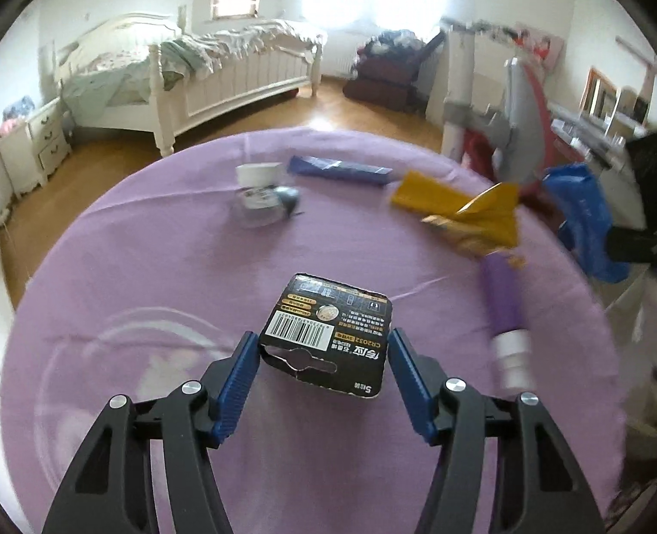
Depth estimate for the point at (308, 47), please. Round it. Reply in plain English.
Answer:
Looking through the camera, the point at (308, 47) is about 1.73 metres away.
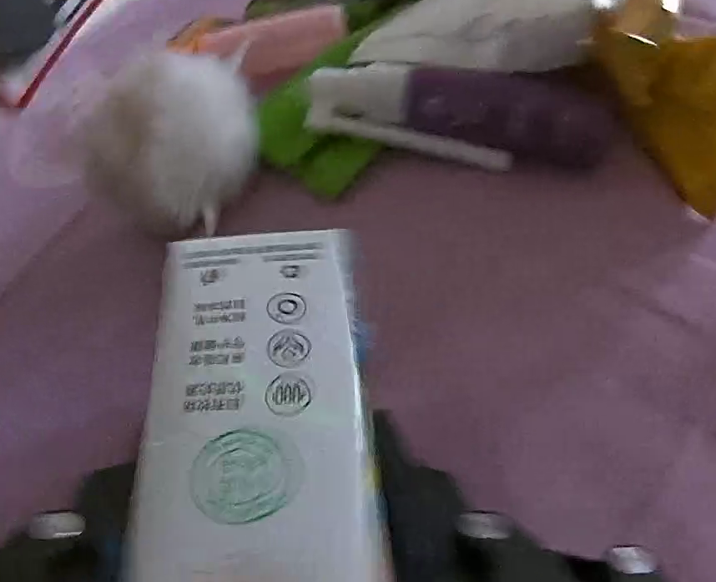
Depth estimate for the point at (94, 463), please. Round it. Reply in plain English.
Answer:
Looking through the camera, the point at (94, 463) is about 0.14 metres away.
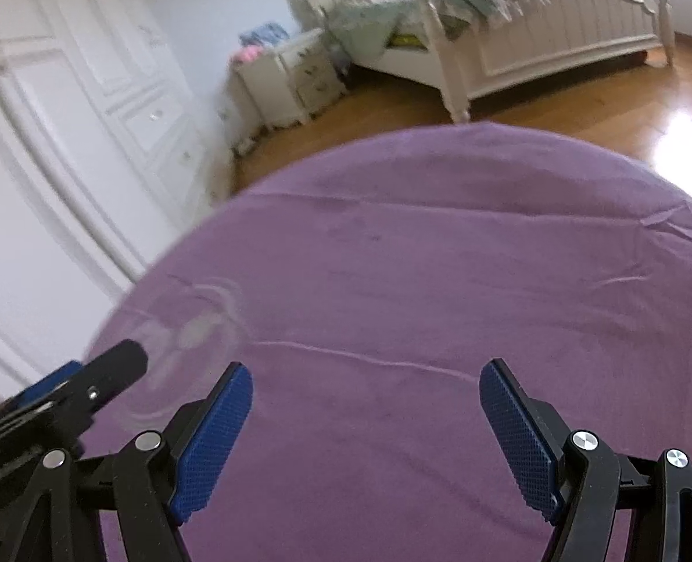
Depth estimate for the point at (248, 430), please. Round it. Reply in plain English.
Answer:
Looking through the camera, the point at (248, 430) is about 0.18 metres away.
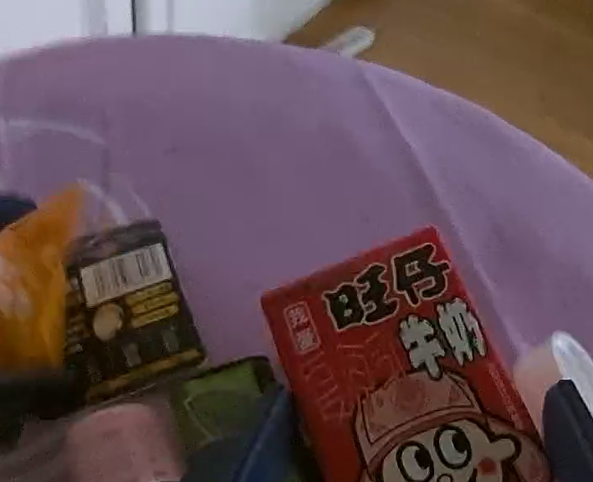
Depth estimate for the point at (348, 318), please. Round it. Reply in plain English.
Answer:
Looking through the camera, the point at (348, 318) is about 0.11 metres away.
